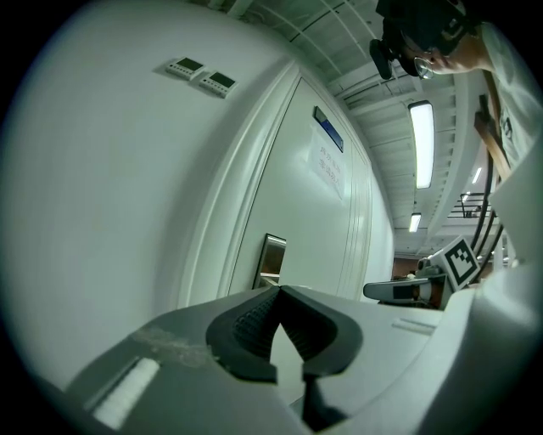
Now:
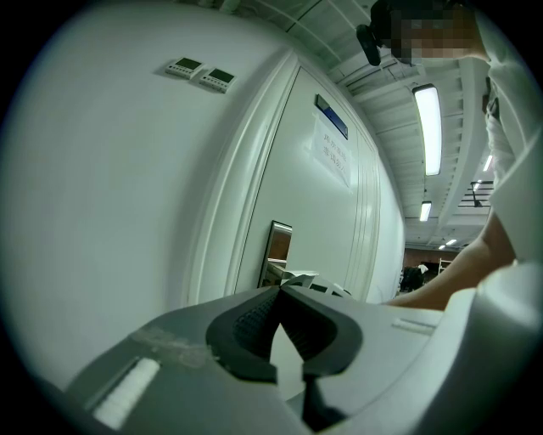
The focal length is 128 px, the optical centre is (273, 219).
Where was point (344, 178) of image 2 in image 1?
[338, 191]
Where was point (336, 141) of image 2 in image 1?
[332, 154]
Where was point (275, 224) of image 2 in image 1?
[269, 237]
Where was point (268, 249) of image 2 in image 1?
[261, 263]
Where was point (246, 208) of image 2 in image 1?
[240, 218]
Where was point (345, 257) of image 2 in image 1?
[337, 268]
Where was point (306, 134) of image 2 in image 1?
[303, 145]
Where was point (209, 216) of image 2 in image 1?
[201, 225]
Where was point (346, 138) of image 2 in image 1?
[341, 150]
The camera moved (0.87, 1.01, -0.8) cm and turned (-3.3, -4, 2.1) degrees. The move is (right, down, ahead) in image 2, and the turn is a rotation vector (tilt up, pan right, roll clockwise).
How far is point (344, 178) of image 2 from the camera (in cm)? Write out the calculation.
Match in image 1: (338, 191)
Lens distortion: too large to triangulate
Estimated depth ~ 55.7 cm
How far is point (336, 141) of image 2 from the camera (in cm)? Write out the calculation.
Match in image 1: (332, 154)
Lens distortion: too large to triangulate
Estimated depth ~ 53.2 cm
